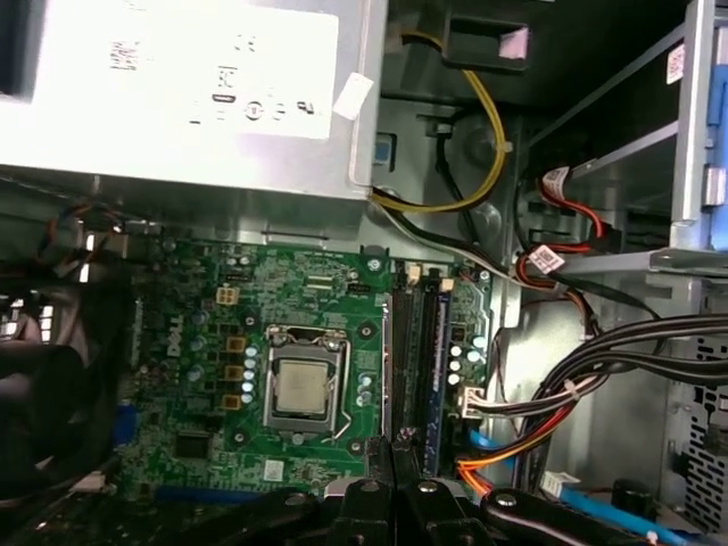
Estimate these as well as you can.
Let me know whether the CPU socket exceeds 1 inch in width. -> Yes
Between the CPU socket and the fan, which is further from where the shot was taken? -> The CPU socket
